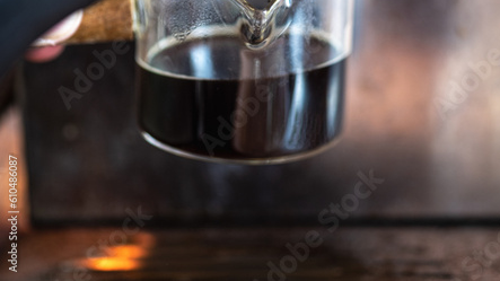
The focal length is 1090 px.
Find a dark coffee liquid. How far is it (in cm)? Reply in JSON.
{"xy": [244, 98], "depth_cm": 31.4}
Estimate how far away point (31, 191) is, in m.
0.413
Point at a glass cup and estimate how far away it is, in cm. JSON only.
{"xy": [245, 58], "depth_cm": 31.2}
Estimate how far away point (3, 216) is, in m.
0.409
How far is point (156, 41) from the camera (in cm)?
32.2
